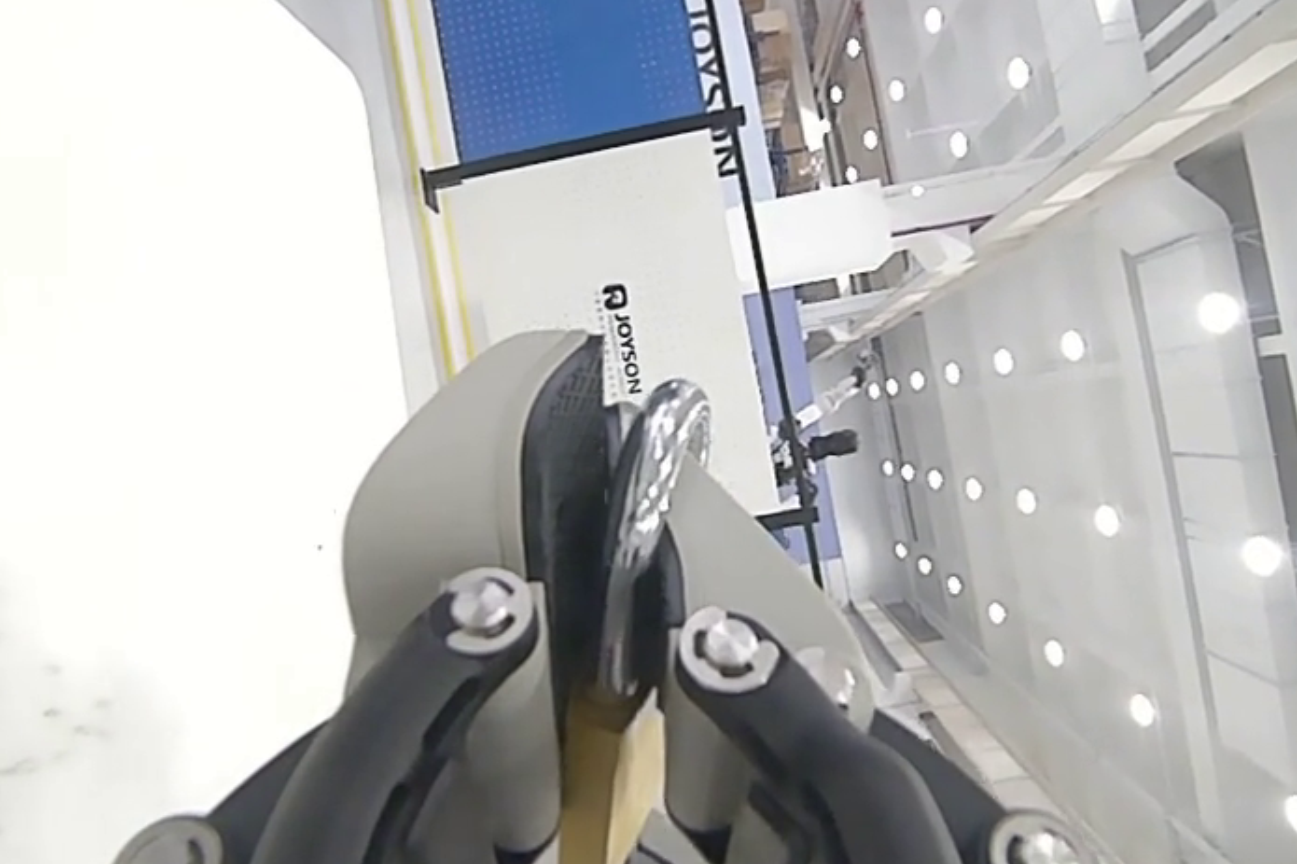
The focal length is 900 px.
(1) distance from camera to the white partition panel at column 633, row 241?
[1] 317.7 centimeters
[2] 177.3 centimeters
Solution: 1
